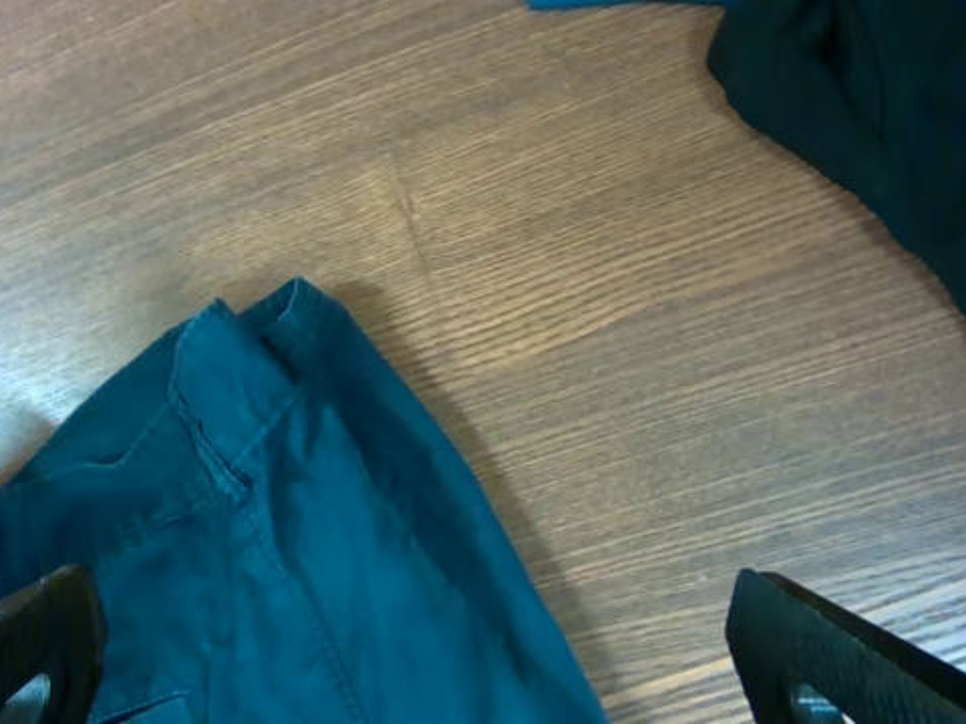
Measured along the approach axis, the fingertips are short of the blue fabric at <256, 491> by 13 cm.
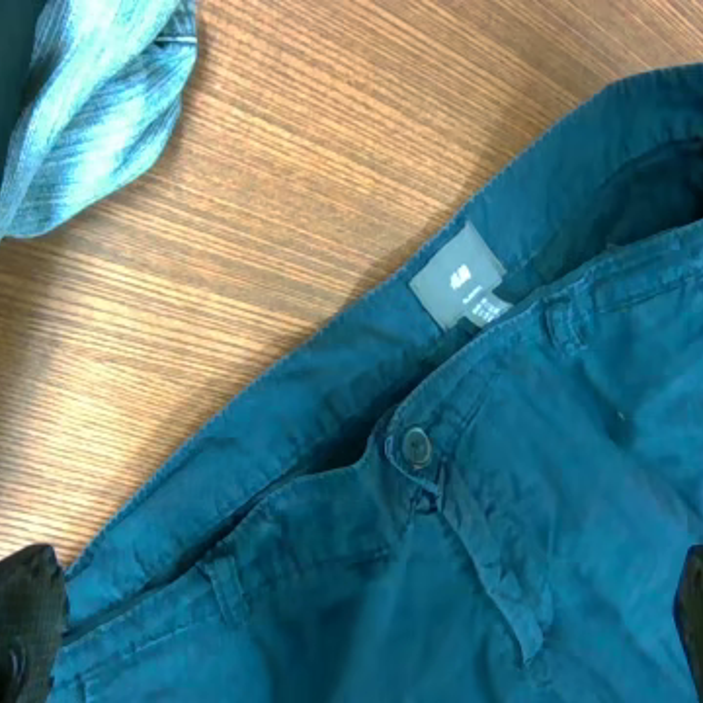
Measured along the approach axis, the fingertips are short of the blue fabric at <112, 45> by 12 cm.
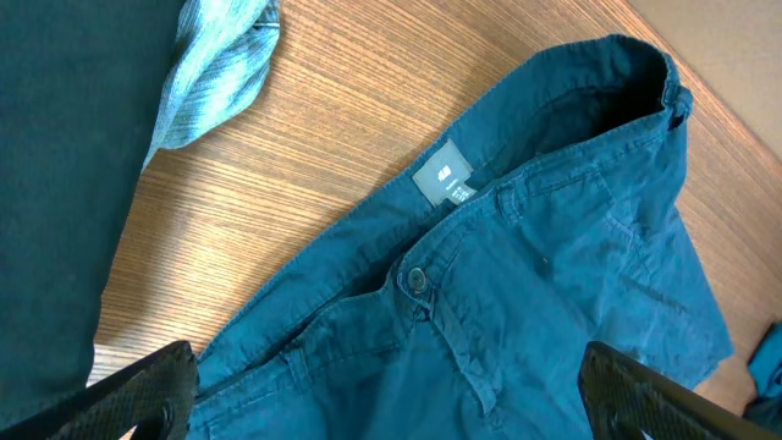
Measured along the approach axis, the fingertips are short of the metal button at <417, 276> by 13 cm.
